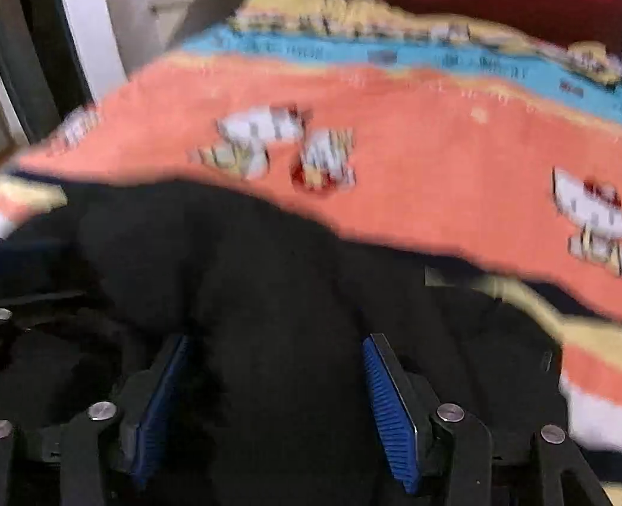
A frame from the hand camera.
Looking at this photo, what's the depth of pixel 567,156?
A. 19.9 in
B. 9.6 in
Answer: A
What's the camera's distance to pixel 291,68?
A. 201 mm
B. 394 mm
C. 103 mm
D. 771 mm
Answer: D
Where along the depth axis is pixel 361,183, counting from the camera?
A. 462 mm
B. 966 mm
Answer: A
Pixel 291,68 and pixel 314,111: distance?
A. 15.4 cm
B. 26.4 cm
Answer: B
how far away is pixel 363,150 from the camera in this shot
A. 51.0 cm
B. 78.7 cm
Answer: A
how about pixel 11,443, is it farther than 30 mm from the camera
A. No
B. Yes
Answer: B
